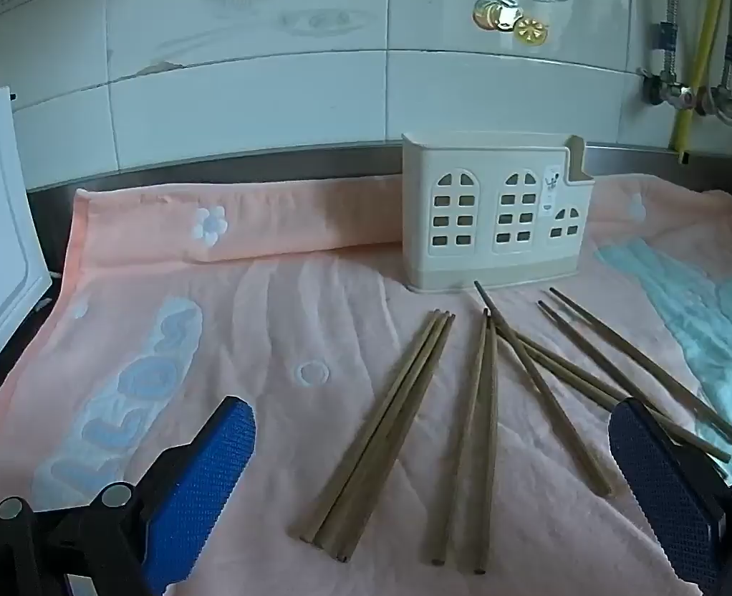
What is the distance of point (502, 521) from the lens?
21.2 centimetres

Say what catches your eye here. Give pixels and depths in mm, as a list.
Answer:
- cream utensil holder (496, 211): 382 mm
- yellow pipe (710, 22): 382 mm

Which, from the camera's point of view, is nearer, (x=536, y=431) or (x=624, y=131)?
(x=536, y=431)

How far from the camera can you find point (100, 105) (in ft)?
1.368

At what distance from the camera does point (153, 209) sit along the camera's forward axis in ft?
1.467

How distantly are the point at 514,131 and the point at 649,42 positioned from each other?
0.254 metres

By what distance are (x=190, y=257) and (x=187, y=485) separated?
1.442ft

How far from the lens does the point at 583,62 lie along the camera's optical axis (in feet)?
1.500

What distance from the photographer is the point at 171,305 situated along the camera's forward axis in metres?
0.413

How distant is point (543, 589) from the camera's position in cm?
17.3

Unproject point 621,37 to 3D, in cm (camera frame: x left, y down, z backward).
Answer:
(-32.7, -34.7, -43.9)

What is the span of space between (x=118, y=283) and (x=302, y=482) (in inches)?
13.42

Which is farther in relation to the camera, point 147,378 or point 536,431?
point 147,378

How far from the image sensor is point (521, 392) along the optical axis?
296mm

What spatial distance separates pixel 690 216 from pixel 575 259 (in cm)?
27.4

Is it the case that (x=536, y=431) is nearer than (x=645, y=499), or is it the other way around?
(x=645, y=499)

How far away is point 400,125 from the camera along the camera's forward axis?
485 mm

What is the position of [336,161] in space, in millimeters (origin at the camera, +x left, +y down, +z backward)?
(35, -150, -476)
